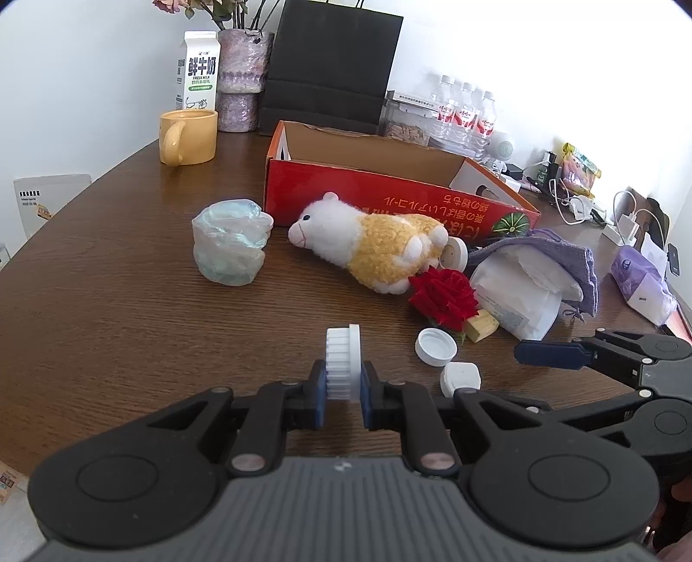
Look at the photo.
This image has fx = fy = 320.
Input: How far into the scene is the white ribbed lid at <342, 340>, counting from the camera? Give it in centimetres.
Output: About 14.9 cm
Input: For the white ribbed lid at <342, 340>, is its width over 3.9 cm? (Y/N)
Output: N
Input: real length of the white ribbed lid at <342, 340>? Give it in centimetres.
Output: About 3.4 cm
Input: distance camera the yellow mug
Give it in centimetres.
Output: About 39.2 cm
